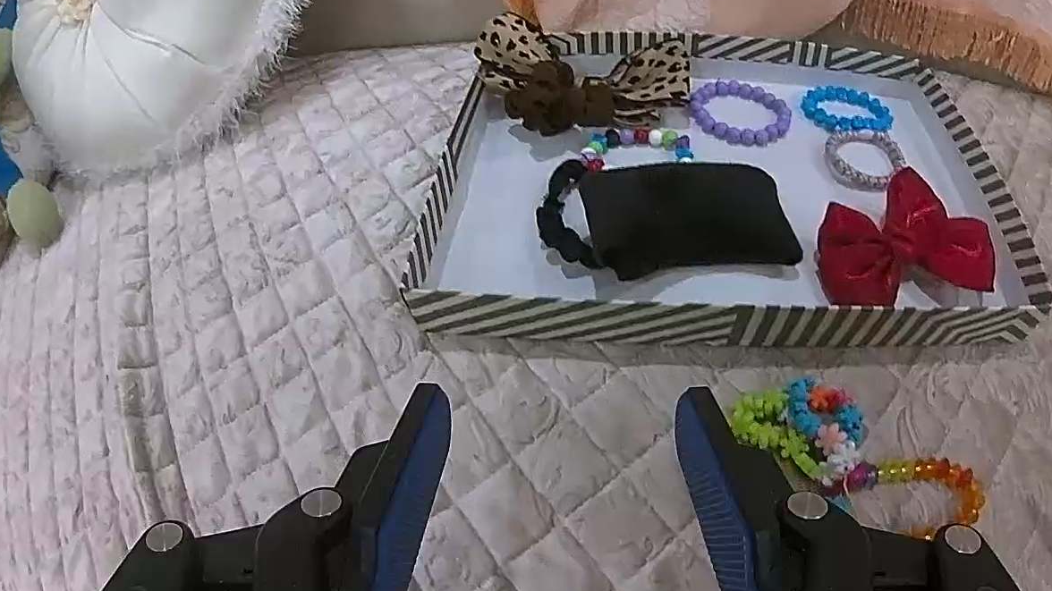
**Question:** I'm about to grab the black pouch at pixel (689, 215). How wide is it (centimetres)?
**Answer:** 5.1 cm

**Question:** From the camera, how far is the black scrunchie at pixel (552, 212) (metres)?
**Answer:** 0.289 m

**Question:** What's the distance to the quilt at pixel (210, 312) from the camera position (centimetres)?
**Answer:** 28.6 cm

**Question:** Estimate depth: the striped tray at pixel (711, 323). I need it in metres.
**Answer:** 0.228 m

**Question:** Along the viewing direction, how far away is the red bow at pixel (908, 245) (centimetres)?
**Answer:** 24.7 cm

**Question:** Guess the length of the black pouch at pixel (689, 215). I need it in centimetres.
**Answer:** 13.0 cm

